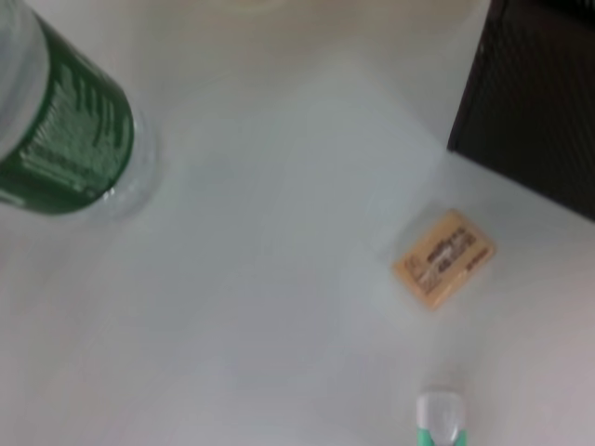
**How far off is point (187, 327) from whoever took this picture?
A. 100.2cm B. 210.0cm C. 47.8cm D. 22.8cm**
D

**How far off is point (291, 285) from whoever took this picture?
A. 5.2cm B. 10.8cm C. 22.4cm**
C

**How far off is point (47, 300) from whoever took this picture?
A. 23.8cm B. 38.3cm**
A

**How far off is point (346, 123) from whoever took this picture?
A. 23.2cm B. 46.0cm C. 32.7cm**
A

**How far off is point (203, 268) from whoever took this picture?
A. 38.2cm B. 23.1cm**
B

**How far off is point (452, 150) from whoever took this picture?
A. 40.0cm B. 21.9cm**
B

